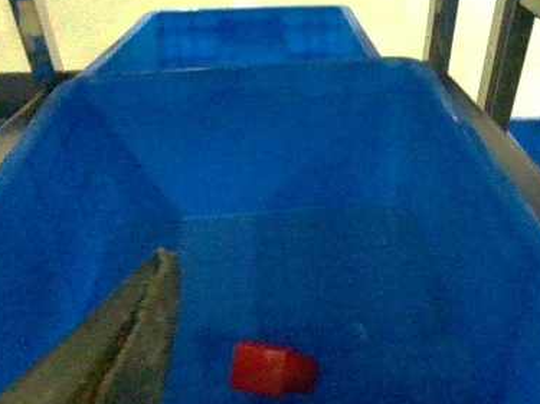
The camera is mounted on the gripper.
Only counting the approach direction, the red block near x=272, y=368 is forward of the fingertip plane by 18.8 cm.
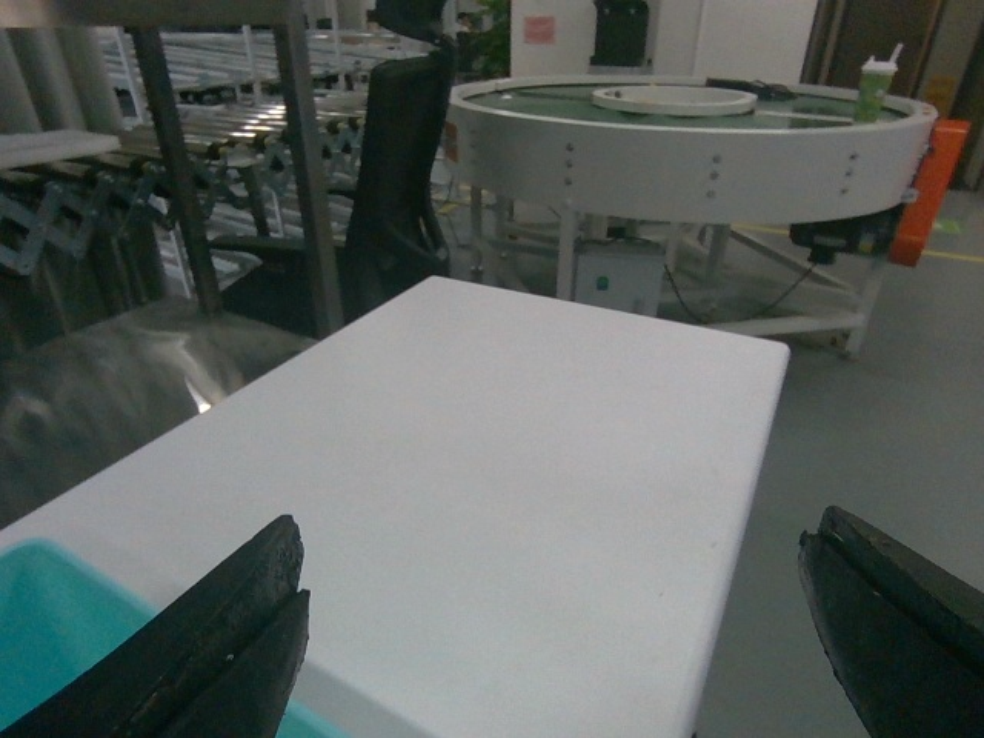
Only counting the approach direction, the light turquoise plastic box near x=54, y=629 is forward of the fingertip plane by 13.7 cm.
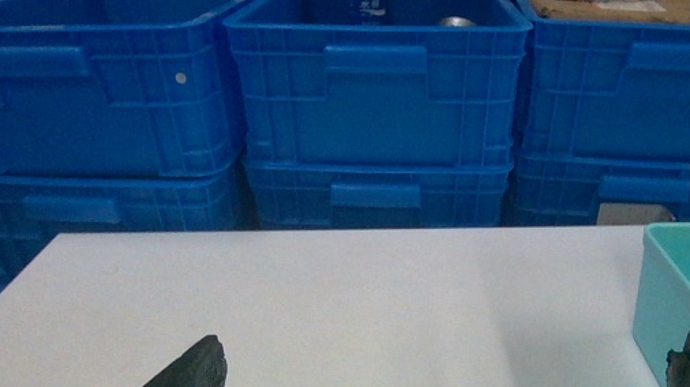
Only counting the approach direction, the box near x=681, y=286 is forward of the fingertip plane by 22.1 cm.
